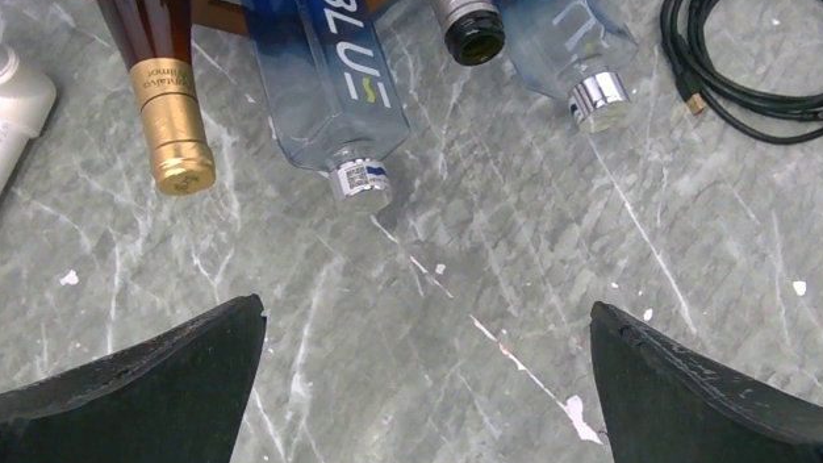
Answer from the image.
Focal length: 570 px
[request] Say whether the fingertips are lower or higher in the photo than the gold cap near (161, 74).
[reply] In the photo, the fingertips appear lower than the gold cap near (161, 74).
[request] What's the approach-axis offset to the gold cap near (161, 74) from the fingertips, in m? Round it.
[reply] About 0.16 m along the axis.
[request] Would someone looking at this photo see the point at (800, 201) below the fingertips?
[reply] No.
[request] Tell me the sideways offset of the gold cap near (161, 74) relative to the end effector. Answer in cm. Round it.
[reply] Should be 14 cm left.
